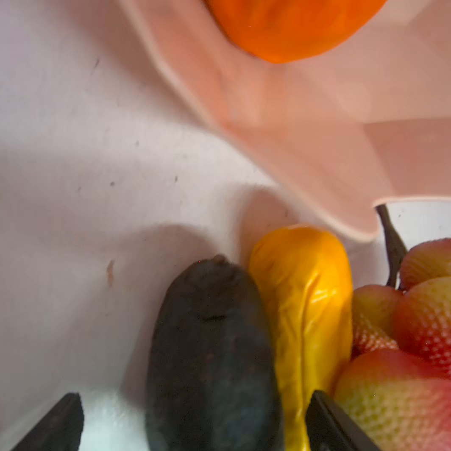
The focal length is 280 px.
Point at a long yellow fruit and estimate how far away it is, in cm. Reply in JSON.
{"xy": [298, 263], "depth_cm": 11.0}
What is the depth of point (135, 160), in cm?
11.0
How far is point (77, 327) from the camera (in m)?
0.106
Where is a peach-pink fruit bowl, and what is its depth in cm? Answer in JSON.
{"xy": [352, 122], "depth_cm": 13.7}
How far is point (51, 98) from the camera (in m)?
0.094
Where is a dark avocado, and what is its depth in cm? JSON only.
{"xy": [216, 440], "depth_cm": 8.6}
